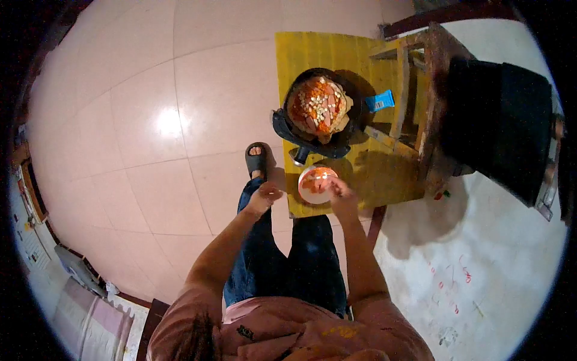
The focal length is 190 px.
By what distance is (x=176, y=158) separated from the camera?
962mm

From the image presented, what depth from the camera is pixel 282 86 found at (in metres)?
0.481

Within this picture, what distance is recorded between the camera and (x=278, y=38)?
424 millimetres

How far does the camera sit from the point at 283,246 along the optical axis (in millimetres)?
672

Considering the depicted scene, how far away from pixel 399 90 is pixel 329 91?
0.202 m

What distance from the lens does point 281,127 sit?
17.02 inches

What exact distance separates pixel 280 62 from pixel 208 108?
22.11 inches

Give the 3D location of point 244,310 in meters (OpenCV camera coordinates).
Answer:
(-0.121, 0.347, 0.392)

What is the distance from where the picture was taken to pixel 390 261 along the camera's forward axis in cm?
96.0

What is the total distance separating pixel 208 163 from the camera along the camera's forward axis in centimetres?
98.2

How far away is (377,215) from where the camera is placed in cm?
114.0

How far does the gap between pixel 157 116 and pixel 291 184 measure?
88.3 cm

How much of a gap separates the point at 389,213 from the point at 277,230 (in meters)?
0.704

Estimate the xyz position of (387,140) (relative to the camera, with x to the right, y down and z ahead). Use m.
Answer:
(0.259, -0.106, 0.439)

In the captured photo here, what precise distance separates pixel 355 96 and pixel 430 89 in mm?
268

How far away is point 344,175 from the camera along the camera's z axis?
646 mm

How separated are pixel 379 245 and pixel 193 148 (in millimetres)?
1347

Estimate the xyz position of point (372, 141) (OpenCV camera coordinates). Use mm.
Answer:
(287, -133, 593)
